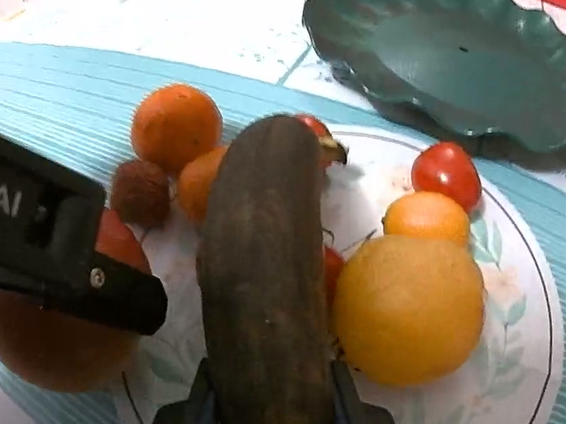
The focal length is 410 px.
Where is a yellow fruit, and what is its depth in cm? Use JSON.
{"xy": [407, 297], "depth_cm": 11.7}
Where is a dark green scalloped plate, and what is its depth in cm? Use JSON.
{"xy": [445, 56], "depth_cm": 24.6}
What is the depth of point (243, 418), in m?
0.097
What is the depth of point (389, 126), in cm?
21.9
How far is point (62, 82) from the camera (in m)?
0.271
